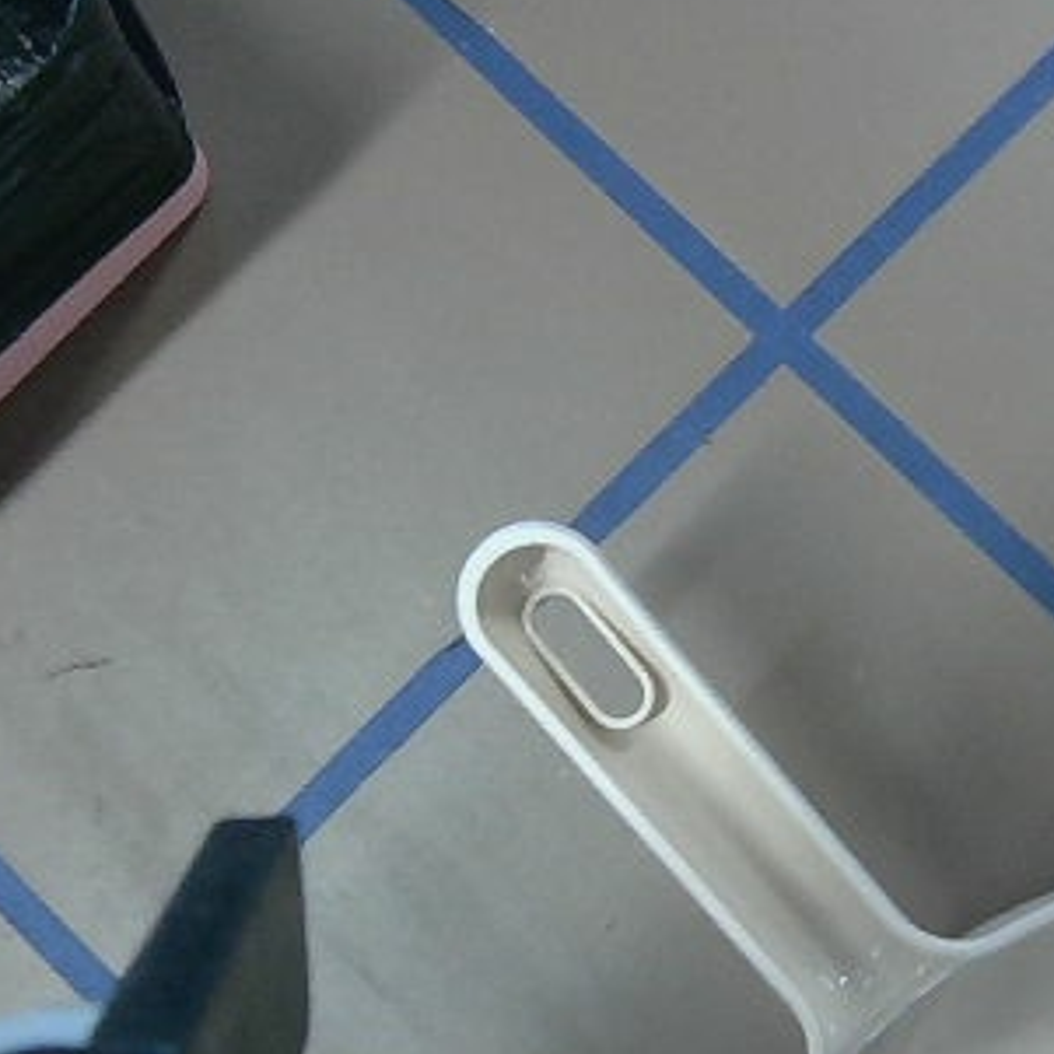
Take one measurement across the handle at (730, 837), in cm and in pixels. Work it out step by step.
Physical span: about 12.8 cm
Edge pixels: (478, 551), (890, 1018)
Apparent span = sqrt((890 - 478)^2 + (1018 - 551)^2) = 623 px
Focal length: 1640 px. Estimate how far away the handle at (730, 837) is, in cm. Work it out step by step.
Distance = focal length * physical span / apparent span = 1640 * 12.8 / 623 = 33.7 cm
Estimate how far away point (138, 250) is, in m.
0.345
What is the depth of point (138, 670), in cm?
34.6
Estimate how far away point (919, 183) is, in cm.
34.9
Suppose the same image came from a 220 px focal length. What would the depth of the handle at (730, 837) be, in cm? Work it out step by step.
Distance = focal length * physical span / apparent span = 220 * 12.8 / 623 = 4.5 cm
